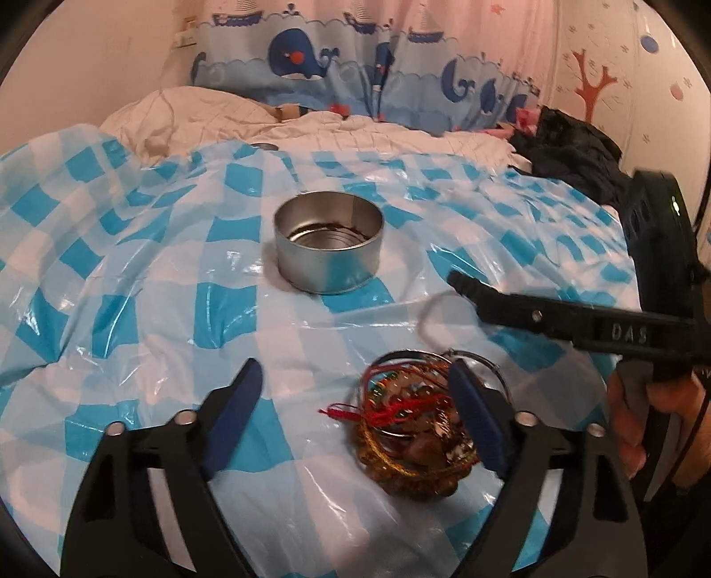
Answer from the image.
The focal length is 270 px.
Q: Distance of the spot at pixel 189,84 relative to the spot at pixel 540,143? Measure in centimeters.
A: Close to 139.2 centimeters.
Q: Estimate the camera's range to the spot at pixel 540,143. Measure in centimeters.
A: 78.0 centimeters or so.
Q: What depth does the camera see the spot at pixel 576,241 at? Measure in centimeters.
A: 37.4 centimeters from the camera.
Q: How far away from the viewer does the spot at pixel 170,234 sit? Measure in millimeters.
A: Roughly 222 millimeters.
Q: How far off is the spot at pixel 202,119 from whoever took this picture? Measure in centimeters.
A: Around 65.5 centimeters.
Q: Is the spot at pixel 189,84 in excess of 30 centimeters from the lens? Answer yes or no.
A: yes
